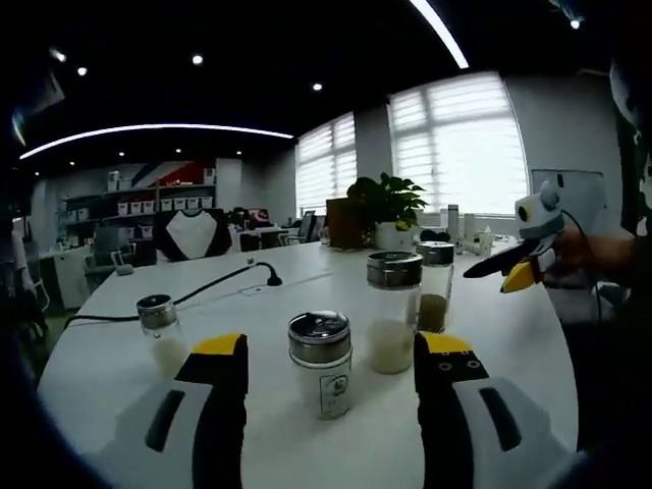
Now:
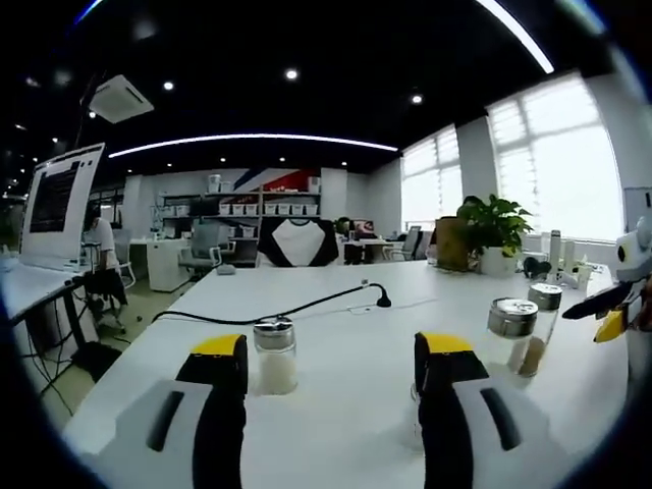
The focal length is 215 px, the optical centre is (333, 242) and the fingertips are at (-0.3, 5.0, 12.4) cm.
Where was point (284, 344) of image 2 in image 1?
[165, 322]
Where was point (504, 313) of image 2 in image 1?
[383, 263]
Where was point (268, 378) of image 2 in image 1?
[161, 362]
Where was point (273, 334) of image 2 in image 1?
[151, 311]
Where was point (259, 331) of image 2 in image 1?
[141, 310]
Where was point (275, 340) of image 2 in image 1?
[156, 318]
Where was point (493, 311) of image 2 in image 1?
[371, 264]
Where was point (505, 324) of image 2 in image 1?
[386, 275]
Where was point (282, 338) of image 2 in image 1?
[162, 315]
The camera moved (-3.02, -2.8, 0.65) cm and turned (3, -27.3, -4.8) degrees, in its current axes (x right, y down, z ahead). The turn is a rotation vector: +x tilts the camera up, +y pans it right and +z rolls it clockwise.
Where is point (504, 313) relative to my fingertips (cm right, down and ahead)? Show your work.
Same point in image 1: (383, 263)
Lens distortion: too large to triangulate
Depth by eye ≈ 13.5 cm
Right of the camera ≈ 15.0 cm
Down from the camera ≈ 6.2 cm
Offset = (right, down, depth) − fingertips = (15.0, 6.2, 13.5) − (-0.3, 5.0, 12.4) = (15.3, 1.2, 1.1) cm
Between the fingers? no
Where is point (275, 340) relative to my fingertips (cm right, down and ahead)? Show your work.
Same point in image 1: (156, 318)
Lens distortion: noticeable, but triangulation still works here
With the camera's turn undone = (156, 318) rotated by (-3, 27.3, 4.8) degrees = (281, 305)
Disparity in y = 305 − 340 = -35 px
Pixels from centre = 305 − 242 = 63 px
Depth = (focal length × move down − pixels from centre × move ahead) / disparity = (215 × (-2.8) − 63 × 0.65) / (-35) = (-602 − 40.95) / (-35) = -642.95 / (-35) = 18.4 cm
Right of the camera ≈ -5.5 cm
Down from the camera ≈ 9.4 cm
Offset = (right, down, depth) − fingertips = (-5.5, 9.4, 18.4) − (-0.3, 5.0, 12.4) = (-5.2, 4.4, 6.0) cm
Between the fingers? no
